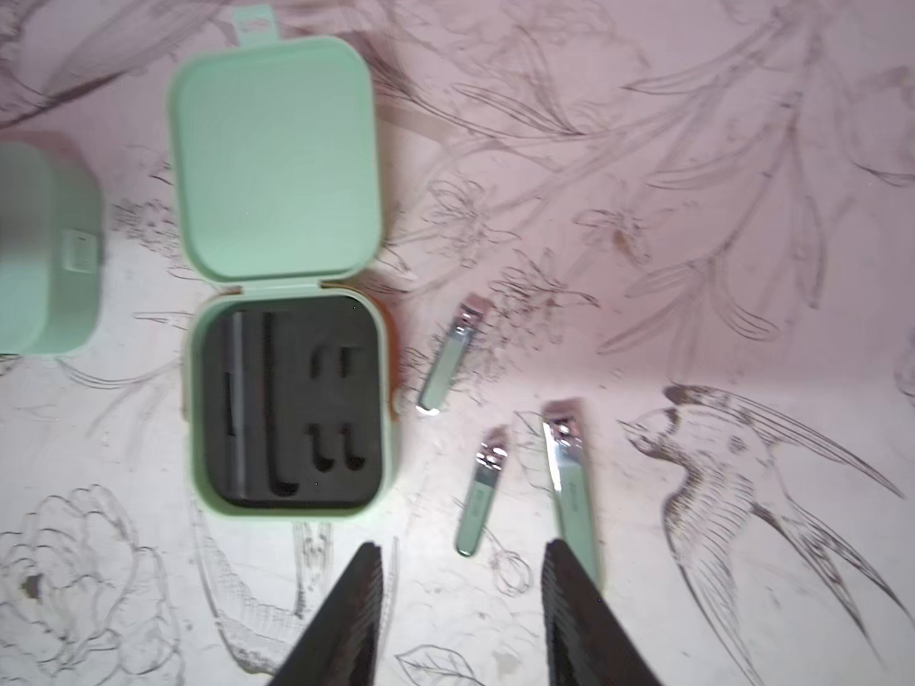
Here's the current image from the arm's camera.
would 7 cm of forward travel leave the gripper short of the mint-green rounded-square hinged plastic case located at (273, 140)

yes

Gripper needs to face the mint-green rounded-square hinged plastic case located at (273, 140). What's the shift across and up/down, in centimeters? Positive means right and up.

(-10.2, 7.5)

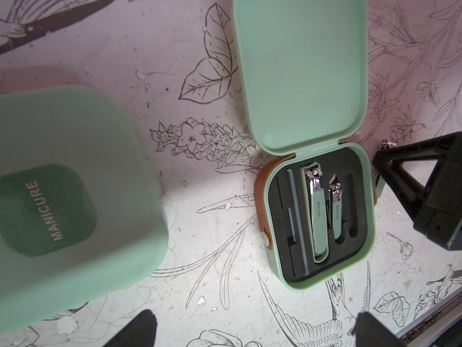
would 2 cm of forward travel leave the gripper short of the mint-green case located at (57, 232)

yes

Gripper needs to face the mint-green case located at (57, 232). What's the shift across and up/down, in centimeters? Use signs: + is right and up.

(-10.5, 1.9)

